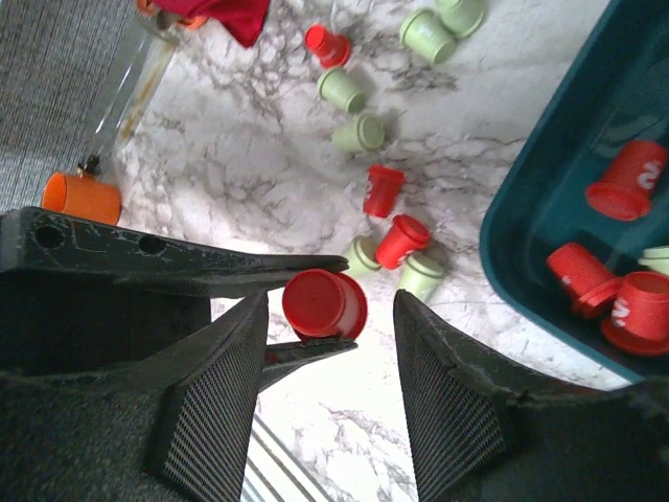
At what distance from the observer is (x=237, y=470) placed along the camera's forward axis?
101 millimetres

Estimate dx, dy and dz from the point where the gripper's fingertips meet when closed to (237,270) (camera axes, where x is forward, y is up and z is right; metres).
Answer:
(0.014, 0.011, -0.034)

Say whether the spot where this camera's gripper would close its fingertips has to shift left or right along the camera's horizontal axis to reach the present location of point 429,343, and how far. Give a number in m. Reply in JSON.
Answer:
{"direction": "right", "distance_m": 0.027}

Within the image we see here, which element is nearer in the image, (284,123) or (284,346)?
(284,346)

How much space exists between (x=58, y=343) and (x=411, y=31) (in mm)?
346

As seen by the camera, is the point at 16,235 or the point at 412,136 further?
the point at 412,136

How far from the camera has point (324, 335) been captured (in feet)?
0.52

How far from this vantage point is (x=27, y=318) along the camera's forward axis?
0.440 feet

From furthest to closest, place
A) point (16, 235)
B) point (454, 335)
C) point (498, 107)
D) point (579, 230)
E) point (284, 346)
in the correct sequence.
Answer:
point (498, 107)
point (579, 230)
point (284, 346)
point (16, 235)
point (454, 335)

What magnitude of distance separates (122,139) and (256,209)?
36.0cm

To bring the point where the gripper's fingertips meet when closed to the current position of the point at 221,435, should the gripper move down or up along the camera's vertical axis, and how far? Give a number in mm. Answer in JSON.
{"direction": "down", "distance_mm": 21}

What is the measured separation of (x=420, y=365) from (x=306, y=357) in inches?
2.73

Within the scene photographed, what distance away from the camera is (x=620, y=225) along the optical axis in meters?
0.27

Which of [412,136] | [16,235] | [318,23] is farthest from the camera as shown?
[318,23]

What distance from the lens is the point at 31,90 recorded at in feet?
2.08

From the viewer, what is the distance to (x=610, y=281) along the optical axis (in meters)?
0.24

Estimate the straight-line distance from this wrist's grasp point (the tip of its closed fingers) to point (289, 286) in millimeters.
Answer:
18

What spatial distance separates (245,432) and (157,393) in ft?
0.19

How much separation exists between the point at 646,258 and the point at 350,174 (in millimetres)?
252

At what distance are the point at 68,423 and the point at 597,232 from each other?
0.32 meters

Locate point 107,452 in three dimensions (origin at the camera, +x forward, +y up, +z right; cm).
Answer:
(5.0, -2.4, -2.8)

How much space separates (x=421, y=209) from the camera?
1.183 feet

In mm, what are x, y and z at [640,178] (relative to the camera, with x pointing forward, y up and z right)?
(246, 45, 184)

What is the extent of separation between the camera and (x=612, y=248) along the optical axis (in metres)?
0.27

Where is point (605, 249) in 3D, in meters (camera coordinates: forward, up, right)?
(0.276, 0.003, 0.183)

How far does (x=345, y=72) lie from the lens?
1.312ft

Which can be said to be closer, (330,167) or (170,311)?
(170,311)
